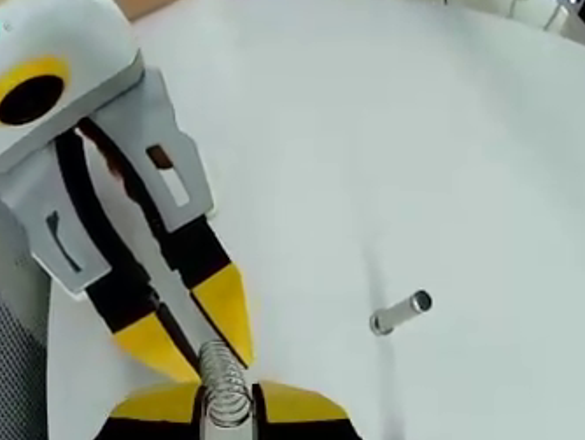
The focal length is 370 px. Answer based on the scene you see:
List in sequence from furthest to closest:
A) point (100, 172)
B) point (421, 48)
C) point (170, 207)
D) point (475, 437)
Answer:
point (421, 48) > point (100, 172) > point (475, 437) > point (170, 207)

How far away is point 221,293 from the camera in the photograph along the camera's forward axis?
0.474ft

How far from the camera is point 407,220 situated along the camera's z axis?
0.27m

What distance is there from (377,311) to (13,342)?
0.810 ft

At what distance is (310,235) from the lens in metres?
0.26

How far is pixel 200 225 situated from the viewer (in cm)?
14.2

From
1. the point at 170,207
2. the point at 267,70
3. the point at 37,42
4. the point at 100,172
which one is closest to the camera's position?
the point at 37,42

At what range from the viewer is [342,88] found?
328 mm

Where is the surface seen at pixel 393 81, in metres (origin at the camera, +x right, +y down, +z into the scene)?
(0.105, -0.135, 0.344)

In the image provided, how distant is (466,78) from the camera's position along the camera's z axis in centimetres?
37.2

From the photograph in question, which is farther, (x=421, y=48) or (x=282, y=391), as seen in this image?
(x=421, y=48)

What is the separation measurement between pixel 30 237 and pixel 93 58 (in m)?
0.08

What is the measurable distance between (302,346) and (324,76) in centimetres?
24.1

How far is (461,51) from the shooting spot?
15.65 inches

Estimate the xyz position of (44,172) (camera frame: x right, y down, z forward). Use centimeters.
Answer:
(-9.5, -1.9, 12.0)

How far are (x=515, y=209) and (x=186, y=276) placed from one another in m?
0.29

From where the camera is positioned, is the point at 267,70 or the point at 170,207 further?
the point at 267,70

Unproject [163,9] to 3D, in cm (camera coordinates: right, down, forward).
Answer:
(-13.8, -24.8, 36.4)

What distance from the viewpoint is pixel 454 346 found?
0.23 metres

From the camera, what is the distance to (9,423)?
162 millimetres

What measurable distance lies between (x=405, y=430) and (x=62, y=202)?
23.0 centimetres

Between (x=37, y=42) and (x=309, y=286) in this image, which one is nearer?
(x=37, y=42)

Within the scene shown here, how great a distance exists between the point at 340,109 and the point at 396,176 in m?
0.08
